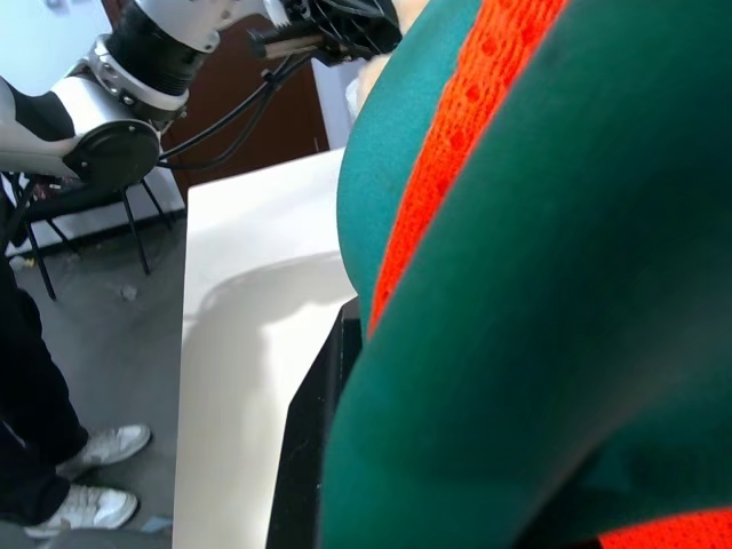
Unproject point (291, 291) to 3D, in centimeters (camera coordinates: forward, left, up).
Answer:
(43.2, 6.5, -1.6)

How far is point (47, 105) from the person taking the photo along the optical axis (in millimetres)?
299

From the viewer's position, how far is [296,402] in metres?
0.07

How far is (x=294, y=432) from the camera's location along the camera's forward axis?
0.07 metres

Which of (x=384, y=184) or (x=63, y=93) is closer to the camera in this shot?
(x=384, y=184)

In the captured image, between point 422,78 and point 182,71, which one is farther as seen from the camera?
point 182,71

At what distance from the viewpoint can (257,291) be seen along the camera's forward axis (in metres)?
0.44

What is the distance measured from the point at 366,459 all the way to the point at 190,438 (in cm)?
28.5

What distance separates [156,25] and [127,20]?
25mm

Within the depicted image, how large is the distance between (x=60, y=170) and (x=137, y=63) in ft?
0.31

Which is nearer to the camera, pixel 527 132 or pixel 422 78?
pixel 527 132

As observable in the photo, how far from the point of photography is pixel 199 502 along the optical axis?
0.867ft

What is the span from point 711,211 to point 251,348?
35.3cm

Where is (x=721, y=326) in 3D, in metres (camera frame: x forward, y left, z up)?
(0.055, -0.045, -0.007)

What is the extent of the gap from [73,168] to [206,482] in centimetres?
23.6

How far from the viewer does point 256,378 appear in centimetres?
34.1

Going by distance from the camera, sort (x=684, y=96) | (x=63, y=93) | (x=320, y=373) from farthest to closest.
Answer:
(x=63, y=93), (x=320, y=373), (x=684, y=96)

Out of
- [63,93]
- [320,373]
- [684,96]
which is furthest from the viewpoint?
[63,93]

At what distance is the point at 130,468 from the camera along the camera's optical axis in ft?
3.14

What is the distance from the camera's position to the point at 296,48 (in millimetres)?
252

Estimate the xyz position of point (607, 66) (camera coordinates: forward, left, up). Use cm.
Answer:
(4.7, -2.6, 2.2)

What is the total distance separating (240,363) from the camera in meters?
0.36

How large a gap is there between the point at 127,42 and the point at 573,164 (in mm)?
350
